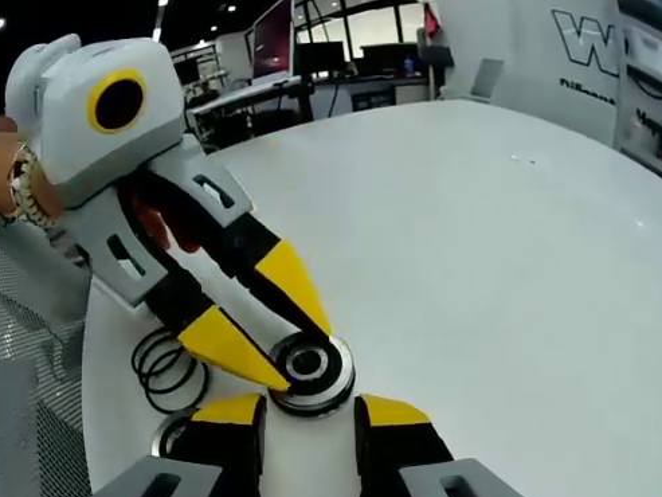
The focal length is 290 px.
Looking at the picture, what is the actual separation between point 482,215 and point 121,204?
278 mm

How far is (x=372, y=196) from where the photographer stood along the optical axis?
285mm

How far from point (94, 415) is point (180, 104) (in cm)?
19.2

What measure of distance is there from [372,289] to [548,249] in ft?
0.539

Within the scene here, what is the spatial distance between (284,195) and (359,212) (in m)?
0.096

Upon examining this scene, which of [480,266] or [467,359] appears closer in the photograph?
[467,359]

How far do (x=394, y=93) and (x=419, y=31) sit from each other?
0.696 meters

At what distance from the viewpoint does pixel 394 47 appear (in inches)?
101.93

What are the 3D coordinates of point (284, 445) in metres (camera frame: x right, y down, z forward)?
(-0.020, 0.089, 0.106)

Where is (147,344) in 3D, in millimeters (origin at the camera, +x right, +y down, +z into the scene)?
(-125, 66, 157)

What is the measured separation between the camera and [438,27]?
1.718 metres

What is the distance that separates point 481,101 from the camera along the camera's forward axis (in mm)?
1657

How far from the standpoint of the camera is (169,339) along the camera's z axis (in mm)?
160

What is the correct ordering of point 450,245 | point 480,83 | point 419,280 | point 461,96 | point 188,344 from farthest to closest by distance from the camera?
1. point 461,96
2. point 480,83
3. point 450,245
4. point 419,280
5. point 188,344

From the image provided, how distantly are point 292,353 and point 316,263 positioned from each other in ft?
0.300

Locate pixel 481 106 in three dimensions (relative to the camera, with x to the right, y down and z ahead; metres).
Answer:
(0.525, -0.487, 0.792)

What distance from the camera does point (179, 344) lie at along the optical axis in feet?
0.514

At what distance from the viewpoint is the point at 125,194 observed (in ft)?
0.384

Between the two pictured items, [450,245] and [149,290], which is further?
[450,245]

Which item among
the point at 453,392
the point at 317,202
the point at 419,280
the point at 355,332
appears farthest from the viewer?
the point at 317,202

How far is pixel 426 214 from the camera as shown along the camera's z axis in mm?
250

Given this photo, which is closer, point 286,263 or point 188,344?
point 188,344

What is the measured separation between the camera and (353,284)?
0.616ft
